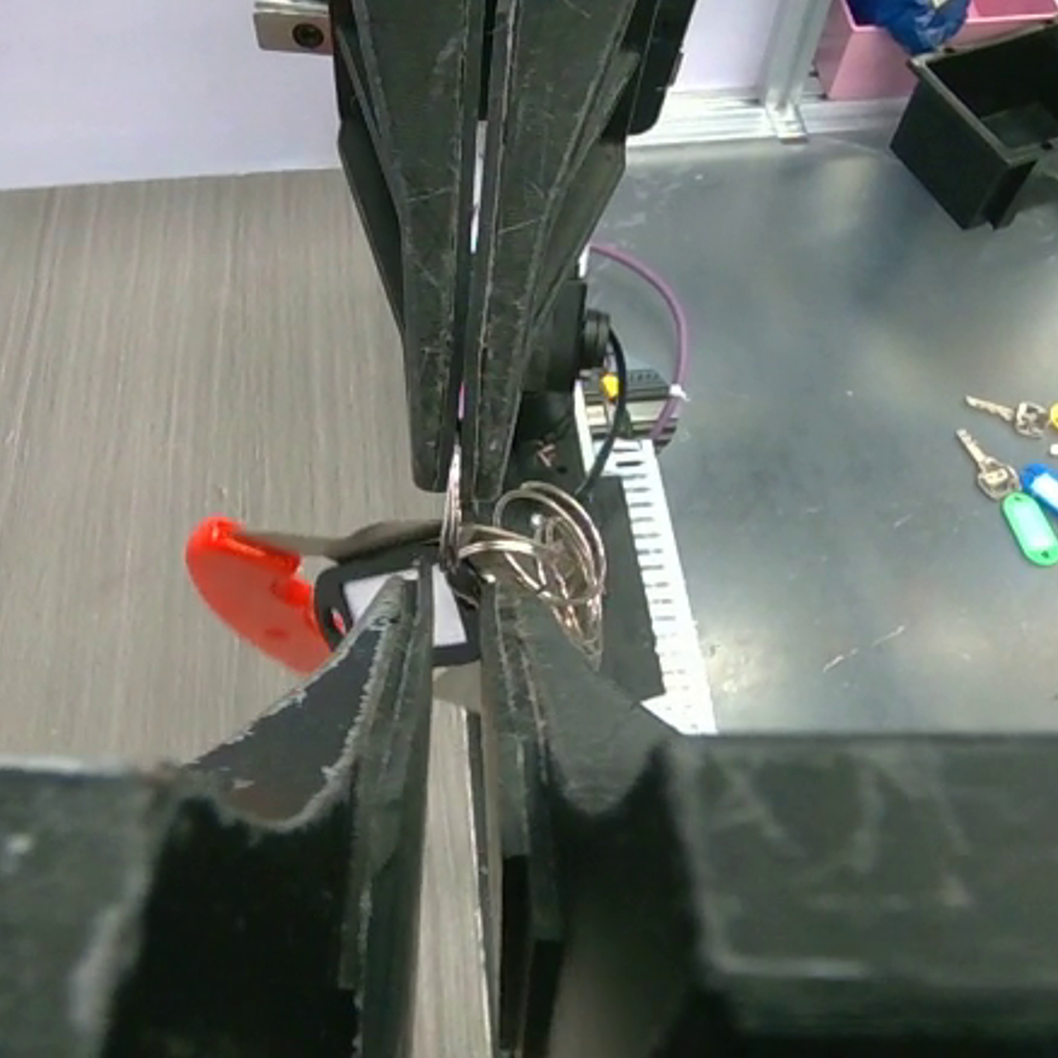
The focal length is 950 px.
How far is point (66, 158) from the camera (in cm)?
76.3
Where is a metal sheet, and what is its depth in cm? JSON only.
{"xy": [868, 597], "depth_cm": 56.7}
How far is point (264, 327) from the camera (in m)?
0.680
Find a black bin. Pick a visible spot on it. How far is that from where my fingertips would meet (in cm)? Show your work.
Where the fingertips would meet: pixel (459, 599), depth ≈ 14.9 cm
Black bin: pixel (979, 134), depth ≈ 65.9 cm
Forward = object depth - fingertip depth = 65.9 - 14.9 = 51.0 cm
Right of the fingertips ≈ 35.4 cm
Down from the fingertips ≈ -26.3 cm
Distance = √(forward² + right² + down²) = √(51.0² + 35.4² + (-26.3)²) = 67.4 cm
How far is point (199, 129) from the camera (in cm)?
76.3
